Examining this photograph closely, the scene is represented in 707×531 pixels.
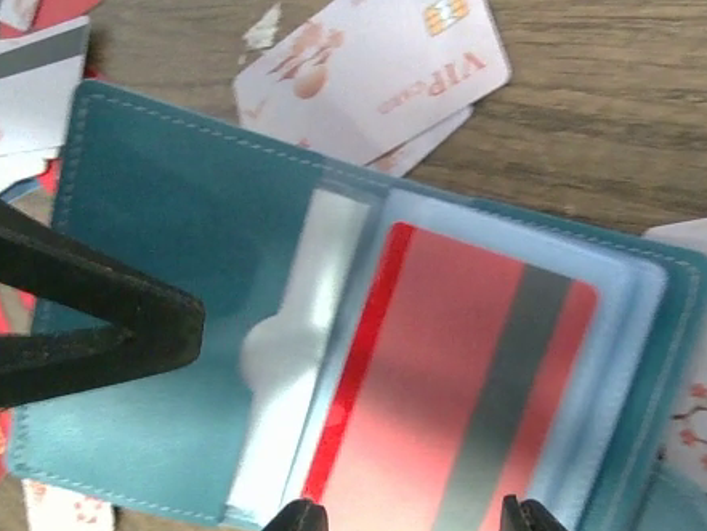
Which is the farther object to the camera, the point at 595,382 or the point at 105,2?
the point at 105,2

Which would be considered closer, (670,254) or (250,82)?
(670,254)

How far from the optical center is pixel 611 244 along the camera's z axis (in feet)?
0.421

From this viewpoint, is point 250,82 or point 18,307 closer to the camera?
point 250,82

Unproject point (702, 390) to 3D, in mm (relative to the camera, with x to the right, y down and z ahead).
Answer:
(69, 24, 116)

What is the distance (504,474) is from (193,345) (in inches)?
2.83

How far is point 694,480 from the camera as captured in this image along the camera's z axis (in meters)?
0.114

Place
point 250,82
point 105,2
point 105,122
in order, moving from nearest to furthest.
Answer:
point 105,122 < point 250,82 < point 105,2

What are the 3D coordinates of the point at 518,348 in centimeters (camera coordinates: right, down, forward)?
(3.4, 1.7, 12.5)

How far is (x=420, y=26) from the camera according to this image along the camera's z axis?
17.2cm

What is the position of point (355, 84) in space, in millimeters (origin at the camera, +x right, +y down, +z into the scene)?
(1, -51, 182)

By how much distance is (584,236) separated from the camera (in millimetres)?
132

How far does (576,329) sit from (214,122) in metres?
0.090

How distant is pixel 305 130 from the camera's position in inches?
7.53

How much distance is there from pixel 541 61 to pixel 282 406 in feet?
0.347

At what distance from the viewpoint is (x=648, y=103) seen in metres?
0.133

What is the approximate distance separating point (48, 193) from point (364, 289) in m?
0.184

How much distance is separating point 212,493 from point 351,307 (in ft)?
0.206

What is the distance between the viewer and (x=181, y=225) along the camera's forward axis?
14.8 cm

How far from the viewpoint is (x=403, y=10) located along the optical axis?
176 millimetres

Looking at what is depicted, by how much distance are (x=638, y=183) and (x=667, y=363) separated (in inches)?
1.55

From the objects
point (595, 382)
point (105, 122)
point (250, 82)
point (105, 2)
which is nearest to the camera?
point (595, 382)

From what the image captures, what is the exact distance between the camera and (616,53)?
5.47 inches
